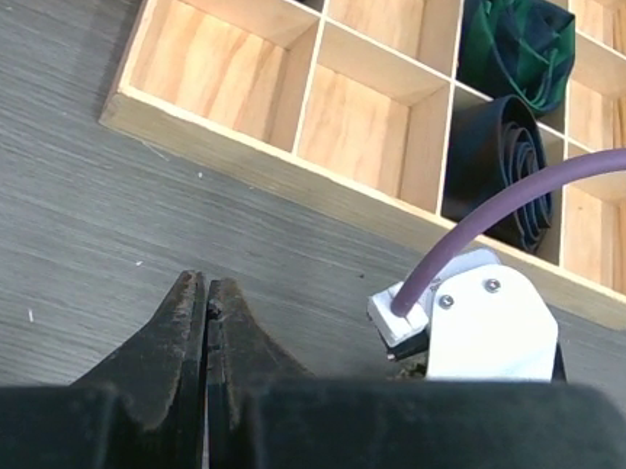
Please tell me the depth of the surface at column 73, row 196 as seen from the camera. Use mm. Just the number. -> 354
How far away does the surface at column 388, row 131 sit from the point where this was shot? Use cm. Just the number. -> 48.3
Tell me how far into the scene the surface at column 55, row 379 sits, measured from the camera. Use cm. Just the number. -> 32.8
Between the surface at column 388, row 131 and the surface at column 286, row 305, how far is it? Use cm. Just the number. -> 16.1
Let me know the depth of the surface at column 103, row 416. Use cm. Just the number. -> 3.5
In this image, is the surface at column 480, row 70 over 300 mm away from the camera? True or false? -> true
